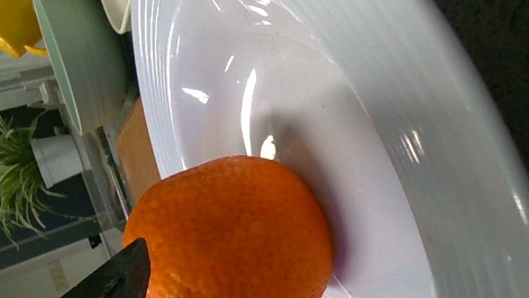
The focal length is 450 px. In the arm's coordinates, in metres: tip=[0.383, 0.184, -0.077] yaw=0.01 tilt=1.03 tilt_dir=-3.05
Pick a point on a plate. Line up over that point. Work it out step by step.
Plate: at (291, 43)
Where the gripper would land: (431, 201)
Offset right in the image ≈ -0.059 m
Offset up in the image ≈ 0.024 m
Image right, in the arm's axes = (cos(yaw), sin(yaw)) = (cos(0.01), sin(0.01)) = (1.000, 0.010)
Image up, in the arm's axes = (-sin(yaw), cos(yaw)) = (-0.010, 1.000)
Move = offset right * image right + offset up * image up = -0.059 * (1.000, 0.010) + 0.024 * (-0.010, 1.000) = (-0.059, 0.023) m
New position = tip + move = (0.383, 0.184) + (-0.059, 0.023) = (0.324, 0.207) m
Distance to move = sqrt((-0.059)^2 + 0.023^2) = 0.063 m
Lined up to begin with (within 0.02 m)? 0.063 >= 0.02, so no
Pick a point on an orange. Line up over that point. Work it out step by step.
Orange: at (234, 228)
Where the gripper would land: (431, 201)
Offset right in the image ≈ -0.041 m
Offset up in the image ≈ -0.026 m
Image right, in the arm's axes = (cos(yaw), sin(yaw)) = (cos(0.01), sin(0.01)) = (1.000, 0.010)
Image up, in the arm's axes = (-sin(yaw), cos(yaw)) = (-0.010, 1.000)
Move = offset right * image right + offset up * image up = -0.041 * (1.000, 0.010) + (-0.026) * (-0.010, 1.000) = (-0.041, -0.026) m
New position = tip + move = (0.383, 0.184) + (-0.041, -0.026) = (0.342, 0.158) m
Distance to move = sqrt((-0.041)^2 + (-0.026)^2) = 0.049 m
Lined up to begin with (within 0.02 m)? 0.049 >= 0.02, so no
